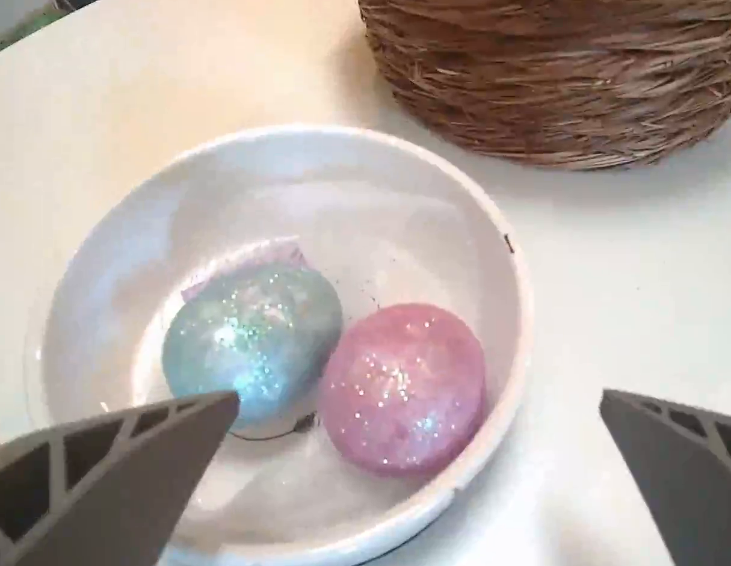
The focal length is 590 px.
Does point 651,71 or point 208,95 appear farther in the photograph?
point 208,95

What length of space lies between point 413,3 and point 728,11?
0.371ft

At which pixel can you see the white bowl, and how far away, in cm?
(492, 243), 17.2 cm

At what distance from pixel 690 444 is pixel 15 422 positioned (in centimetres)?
20.5

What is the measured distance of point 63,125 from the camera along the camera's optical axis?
0.291 m

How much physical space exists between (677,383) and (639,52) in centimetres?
11.9

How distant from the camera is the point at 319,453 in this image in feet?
0.577

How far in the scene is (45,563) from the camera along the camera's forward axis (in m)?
0.067

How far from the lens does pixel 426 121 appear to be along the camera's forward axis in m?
0.269

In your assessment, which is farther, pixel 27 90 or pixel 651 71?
pixel 27 90

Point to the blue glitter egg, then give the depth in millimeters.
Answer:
[250,359], 149 millimeters

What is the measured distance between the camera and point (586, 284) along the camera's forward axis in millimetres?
220

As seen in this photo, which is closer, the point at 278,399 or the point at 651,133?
the point at 278,399

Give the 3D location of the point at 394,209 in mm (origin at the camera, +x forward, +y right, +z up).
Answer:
(202, 10, 25)

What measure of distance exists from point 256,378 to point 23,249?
0.508ft

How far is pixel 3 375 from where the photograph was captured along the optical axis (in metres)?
0.209

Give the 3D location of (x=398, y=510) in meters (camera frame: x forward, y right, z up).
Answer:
(0.127, 0.007, -0.050)

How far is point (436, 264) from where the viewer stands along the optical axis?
0.651 feet

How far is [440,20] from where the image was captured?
0.684ft

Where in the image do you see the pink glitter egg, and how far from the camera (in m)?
(402, 385), 0.137 m
